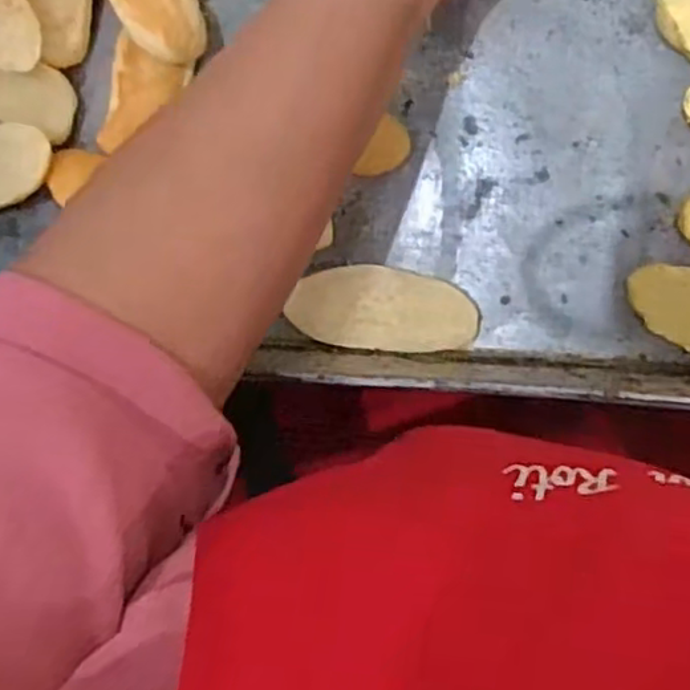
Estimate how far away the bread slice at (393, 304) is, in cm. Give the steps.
Opposite edges: (286, 302), (480, 317)
Physical size ≈ 9.5 cm
Apparent size = √((480 - 286)² + (317 - 302)²) = 195 px
Focal length ≈ 810 px
Distance from the camera = focal length × physical size / apparent size = 810 × 9.5 / 195 = 39.5 cm
